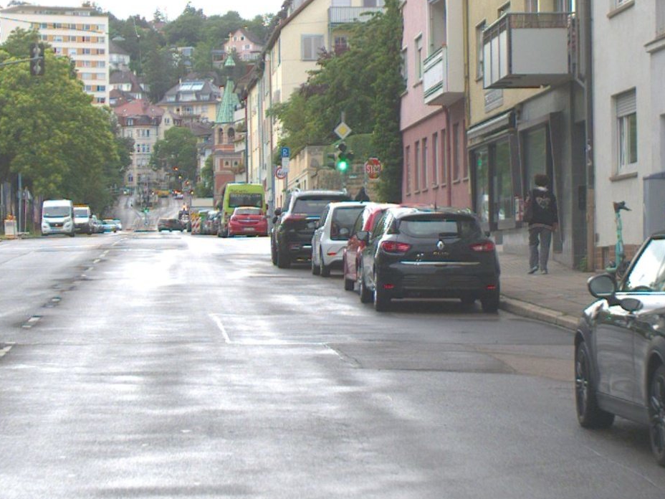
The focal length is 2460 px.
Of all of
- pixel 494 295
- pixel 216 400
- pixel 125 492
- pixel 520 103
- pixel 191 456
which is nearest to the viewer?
pixel 125 492

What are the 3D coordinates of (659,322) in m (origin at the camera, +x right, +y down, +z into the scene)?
(1.97, 0.44, 14.92)

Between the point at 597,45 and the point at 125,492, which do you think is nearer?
the point at 125,492

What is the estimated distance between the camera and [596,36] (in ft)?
147

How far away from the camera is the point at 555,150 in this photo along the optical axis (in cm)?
5149

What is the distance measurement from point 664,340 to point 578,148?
3338 centimetres

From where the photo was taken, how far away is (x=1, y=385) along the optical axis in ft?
63.3

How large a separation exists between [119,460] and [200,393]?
182 inches

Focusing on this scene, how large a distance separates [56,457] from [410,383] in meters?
5.81

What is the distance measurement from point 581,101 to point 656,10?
26.3 ft

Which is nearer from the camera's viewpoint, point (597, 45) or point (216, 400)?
point (216, 400)

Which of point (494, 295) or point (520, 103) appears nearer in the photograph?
point (494, 295)

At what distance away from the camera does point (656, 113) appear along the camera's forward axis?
39.5m

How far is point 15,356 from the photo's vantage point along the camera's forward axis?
23096 mm

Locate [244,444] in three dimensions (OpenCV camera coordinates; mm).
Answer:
(-537, 1179, 14940)

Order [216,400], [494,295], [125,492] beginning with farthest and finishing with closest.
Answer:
[494,295]
[216,400]
[125,492]

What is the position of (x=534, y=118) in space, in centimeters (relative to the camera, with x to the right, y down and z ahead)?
(439, -284, 5381)

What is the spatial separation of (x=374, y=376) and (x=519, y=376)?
1324 mm

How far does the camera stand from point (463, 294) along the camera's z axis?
34.4 meters

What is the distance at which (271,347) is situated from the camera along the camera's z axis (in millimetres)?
24490

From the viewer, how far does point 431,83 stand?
7517 cm

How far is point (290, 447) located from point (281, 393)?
12.7 feet

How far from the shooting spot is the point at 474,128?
65.5m
